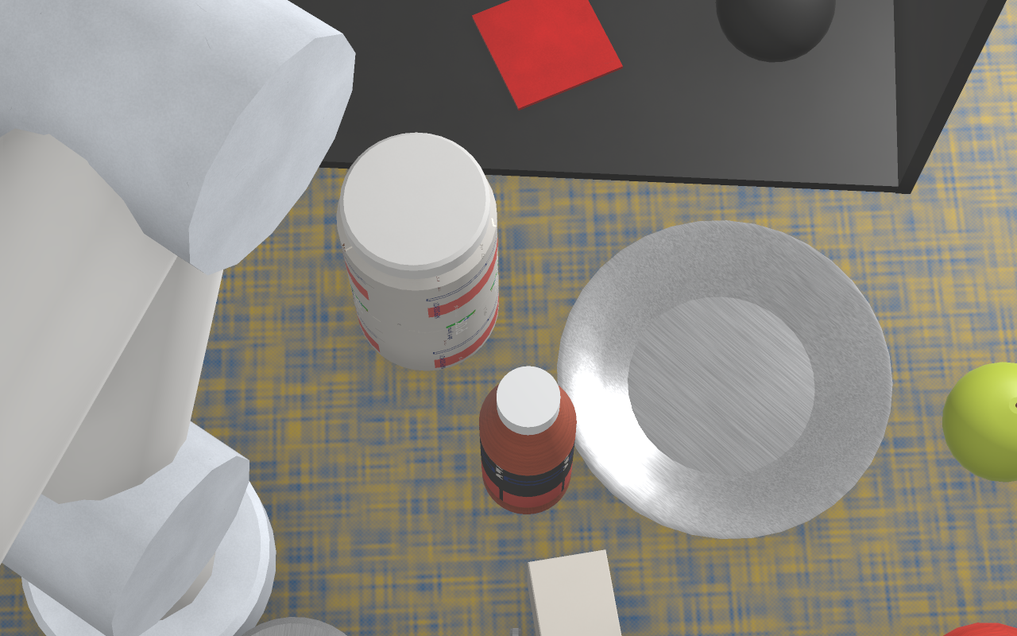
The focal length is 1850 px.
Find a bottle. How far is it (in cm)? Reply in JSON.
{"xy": [527, 441], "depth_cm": 88.0}
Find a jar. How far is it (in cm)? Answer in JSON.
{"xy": [420, 250], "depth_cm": 87.4}
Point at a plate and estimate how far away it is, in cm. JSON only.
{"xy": [725, 379], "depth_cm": 100.3}
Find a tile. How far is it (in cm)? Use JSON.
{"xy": [546, 47], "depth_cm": 106.4}
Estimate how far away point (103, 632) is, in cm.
79.3
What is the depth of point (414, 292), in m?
0.891
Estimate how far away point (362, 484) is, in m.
0.987
